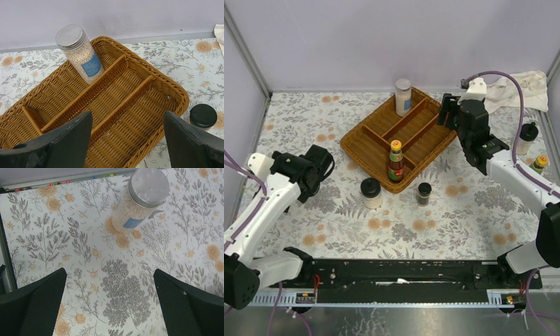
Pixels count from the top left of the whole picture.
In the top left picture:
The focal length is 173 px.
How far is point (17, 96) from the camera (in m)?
0.493
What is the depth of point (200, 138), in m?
0.084
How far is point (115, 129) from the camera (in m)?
0.390
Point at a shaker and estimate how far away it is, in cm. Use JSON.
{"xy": [78, 52], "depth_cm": 33.8}
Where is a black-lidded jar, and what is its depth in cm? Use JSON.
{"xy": [203, 115], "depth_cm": 27.5}
